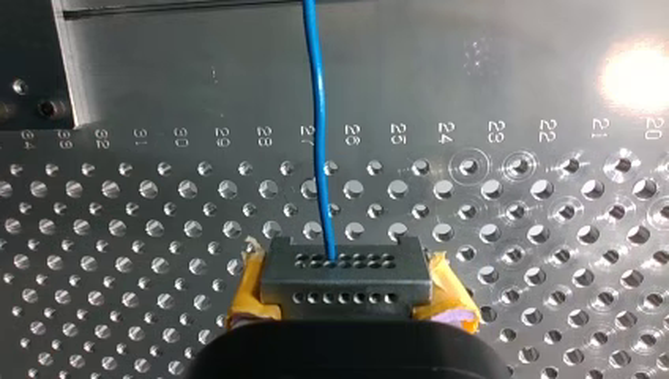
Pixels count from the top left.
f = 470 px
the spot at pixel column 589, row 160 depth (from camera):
7.7 inches
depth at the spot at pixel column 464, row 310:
4.5 inches
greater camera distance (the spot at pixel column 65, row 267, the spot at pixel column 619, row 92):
The spot at pixel column 65, row 267
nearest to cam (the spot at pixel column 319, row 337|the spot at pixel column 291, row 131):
The spot at pixel column 319, row 337
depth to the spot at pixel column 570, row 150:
7.7 inches
